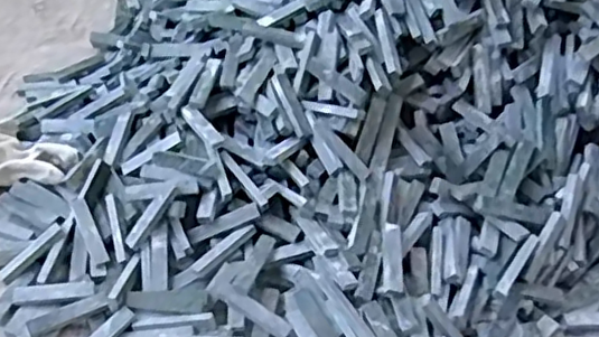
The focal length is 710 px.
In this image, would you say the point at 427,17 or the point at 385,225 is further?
the point at 427,17

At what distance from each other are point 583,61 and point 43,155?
1.520ft

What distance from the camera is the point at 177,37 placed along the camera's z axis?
70.6 centimetres

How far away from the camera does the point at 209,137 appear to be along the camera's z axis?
591 millimetres

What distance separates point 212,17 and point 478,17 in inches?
9.49

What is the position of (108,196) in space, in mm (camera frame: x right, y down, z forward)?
(-161, 23, 585)

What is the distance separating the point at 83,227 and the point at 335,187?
21.0cm

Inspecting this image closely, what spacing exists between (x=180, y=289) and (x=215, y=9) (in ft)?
0.985

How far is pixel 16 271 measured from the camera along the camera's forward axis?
55.1cm

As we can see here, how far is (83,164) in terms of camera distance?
606 mm

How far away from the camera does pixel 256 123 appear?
621 millimetres

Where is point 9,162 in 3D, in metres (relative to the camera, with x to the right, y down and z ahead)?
(-0.250, -0.005, 0.595)

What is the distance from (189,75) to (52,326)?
0.253 metres

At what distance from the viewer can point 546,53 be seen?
2.152 ft

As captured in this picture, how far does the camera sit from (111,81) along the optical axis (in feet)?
2.367

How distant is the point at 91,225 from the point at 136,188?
0.048m

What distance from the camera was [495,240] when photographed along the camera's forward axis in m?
0.590

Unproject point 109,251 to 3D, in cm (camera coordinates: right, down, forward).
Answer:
(-15.5, 6.7, 56.3)

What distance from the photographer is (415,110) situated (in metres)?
0.639
